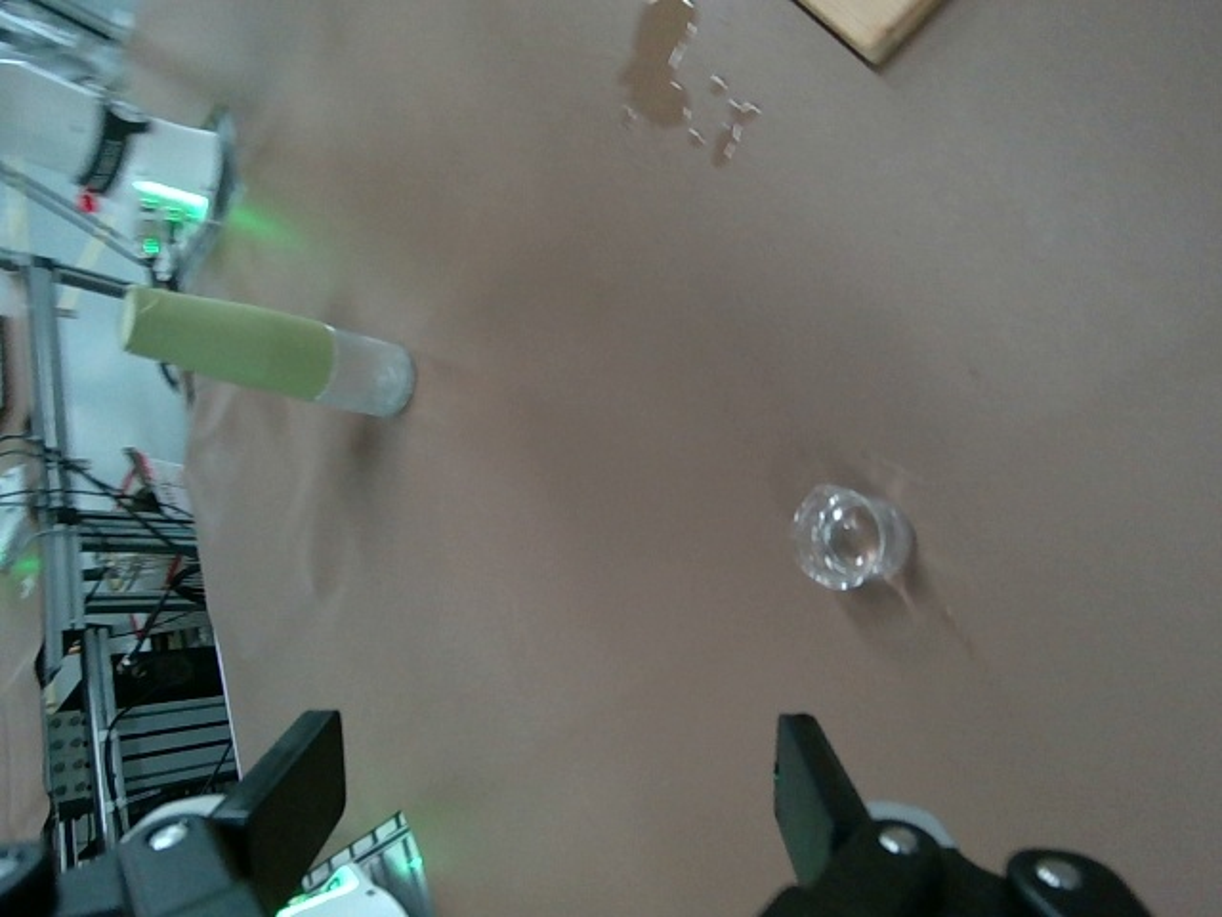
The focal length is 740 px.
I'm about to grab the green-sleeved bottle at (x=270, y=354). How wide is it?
That'd be about 2.6 inches.
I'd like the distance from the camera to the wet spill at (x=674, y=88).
Somewhere near 21.5 inches.
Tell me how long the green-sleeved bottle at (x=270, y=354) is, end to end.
Somewhere around 9.4 inches.
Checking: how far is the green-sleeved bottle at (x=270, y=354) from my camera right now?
23.6 inches from the camera.
